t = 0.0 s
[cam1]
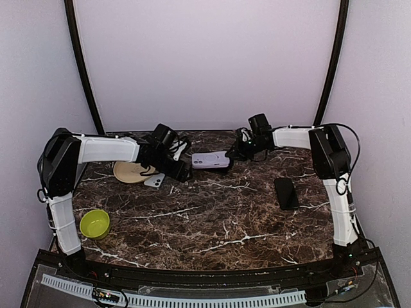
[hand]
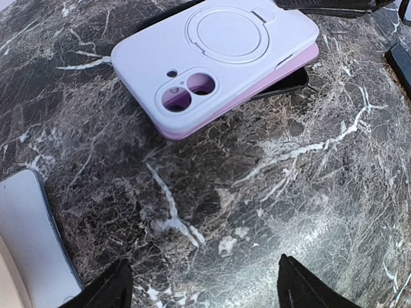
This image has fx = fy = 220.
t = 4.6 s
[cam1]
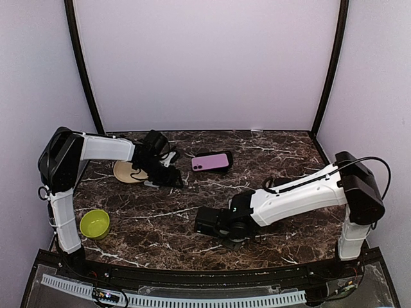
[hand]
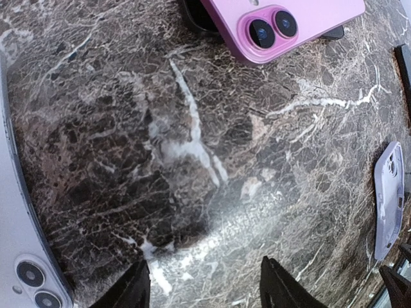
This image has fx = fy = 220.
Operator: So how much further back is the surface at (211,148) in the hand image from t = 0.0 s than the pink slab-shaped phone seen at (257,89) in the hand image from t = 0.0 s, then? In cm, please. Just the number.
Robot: 2.5
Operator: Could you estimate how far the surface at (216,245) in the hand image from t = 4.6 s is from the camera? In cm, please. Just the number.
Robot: 11.9
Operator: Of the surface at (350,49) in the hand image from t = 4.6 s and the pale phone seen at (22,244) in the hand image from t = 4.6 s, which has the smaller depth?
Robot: pale phone seen at (22,244) in the hand image from t = 4.6 s
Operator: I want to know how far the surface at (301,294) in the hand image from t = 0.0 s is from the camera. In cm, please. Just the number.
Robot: 6.7
